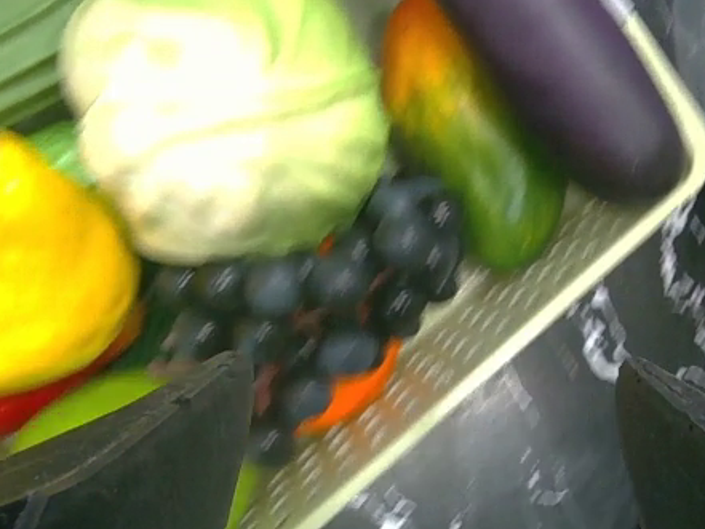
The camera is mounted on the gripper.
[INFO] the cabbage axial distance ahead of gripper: 7.4cm.
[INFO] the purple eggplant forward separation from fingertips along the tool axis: 12.9cm.
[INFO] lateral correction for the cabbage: Left.
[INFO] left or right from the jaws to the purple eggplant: Right.
